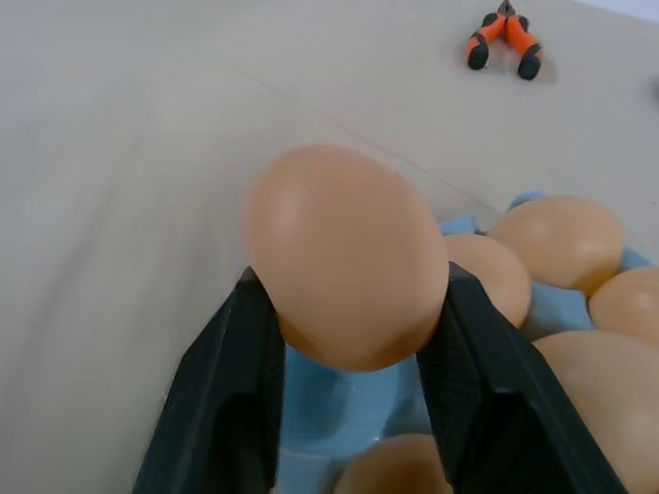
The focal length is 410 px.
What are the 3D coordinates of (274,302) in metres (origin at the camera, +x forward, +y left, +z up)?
(0.071, 0.009, -0.010)

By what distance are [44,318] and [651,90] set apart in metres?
0.449

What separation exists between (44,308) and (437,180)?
0.706 feet

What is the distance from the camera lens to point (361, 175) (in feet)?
0.250

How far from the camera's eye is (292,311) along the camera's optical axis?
7.0 cm

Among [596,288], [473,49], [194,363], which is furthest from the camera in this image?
[473,49]

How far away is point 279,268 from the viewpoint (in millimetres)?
70

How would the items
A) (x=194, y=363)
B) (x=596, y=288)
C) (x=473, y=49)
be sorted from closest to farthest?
(x=194, y=363)
(x=596, y=288)
(x=473, y=49)

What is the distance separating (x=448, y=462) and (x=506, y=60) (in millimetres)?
387

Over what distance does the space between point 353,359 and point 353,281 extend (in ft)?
0.045

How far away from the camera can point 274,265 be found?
7.1cm

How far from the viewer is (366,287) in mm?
67

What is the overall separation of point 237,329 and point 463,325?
0.036 meters

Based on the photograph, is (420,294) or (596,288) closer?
(420,294)

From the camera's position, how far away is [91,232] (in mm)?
208

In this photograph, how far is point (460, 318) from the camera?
0.216 ft

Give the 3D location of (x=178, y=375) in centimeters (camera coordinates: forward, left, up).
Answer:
(6.2, 2.2, -2.0)

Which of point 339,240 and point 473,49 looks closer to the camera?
point 339,240

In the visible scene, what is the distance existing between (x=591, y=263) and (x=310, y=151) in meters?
0.114

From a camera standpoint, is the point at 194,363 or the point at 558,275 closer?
the point at 194,363

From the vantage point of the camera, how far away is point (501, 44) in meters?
0.381

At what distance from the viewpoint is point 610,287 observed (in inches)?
5.29

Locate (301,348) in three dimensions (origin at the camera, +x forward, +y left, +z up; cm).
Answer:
(7.2, 0.4, -1.8)
